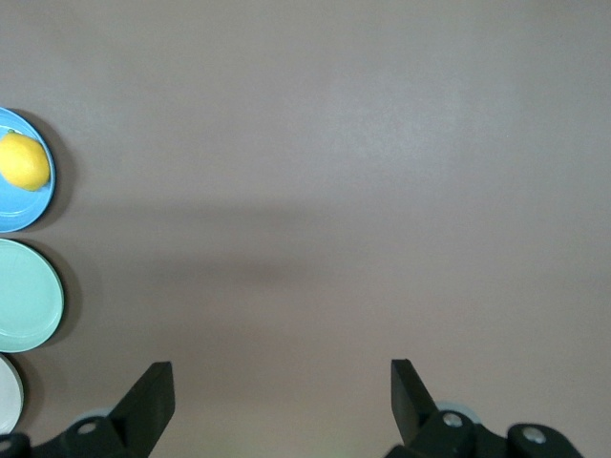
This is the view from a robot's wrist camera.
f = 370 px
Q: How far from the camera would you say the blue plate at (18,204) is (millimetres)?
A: 588
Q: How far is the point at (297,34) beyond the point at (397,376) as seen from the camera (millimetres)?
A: 398
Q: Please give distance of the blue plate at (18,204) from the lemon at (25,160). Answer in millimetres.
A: 101
